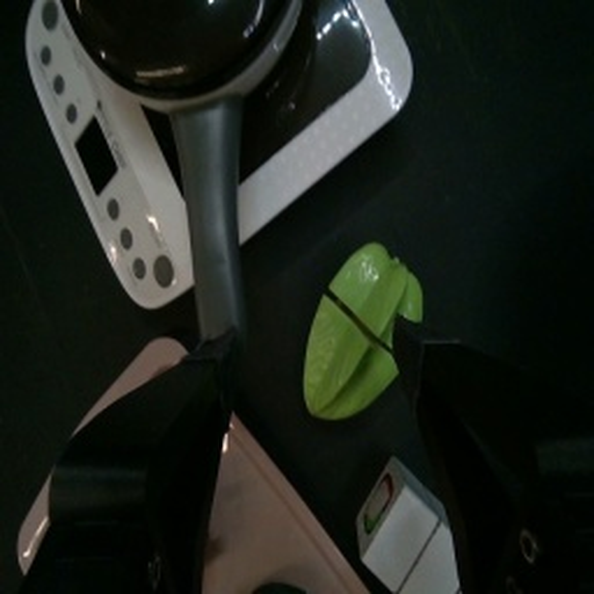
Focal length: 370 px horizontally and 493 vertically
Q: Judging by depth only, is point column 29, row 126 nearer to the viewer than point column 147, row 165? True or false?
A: False
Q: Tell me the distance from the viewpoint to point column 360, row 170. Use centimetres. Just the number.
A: 21.2
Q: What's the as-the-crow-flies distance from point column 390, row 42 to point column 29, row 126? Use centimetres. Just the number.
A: 23.0
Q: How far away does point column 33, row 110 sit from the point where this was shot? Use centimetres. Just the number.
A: 23.5
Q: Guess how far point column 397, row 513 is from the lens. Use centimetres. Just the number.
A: 18.1
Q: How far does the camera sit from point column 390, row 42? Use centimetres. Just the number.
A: 18.6
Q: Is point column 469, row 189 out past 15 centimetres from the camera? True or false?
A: True
